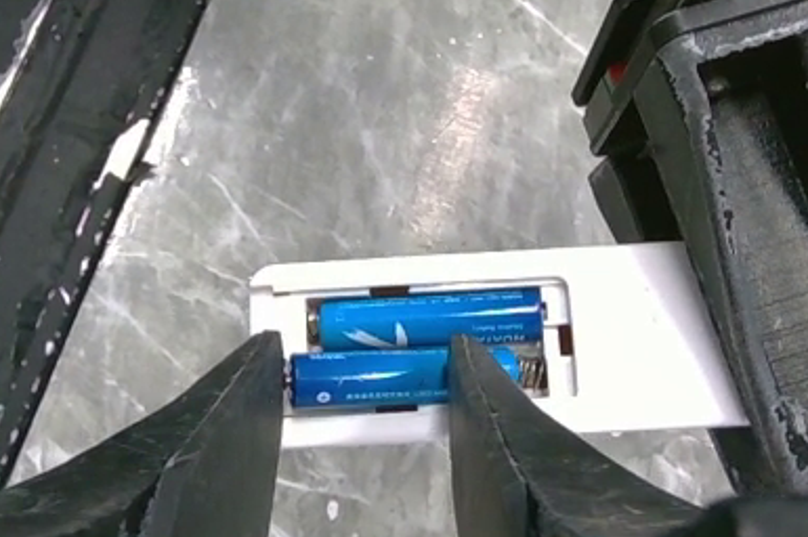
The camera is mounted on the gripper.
**Please, the length of the blue battery at pixel 494,315?
[1] 2.0 centimetres
[2] 4.3 centimetres**
[2]

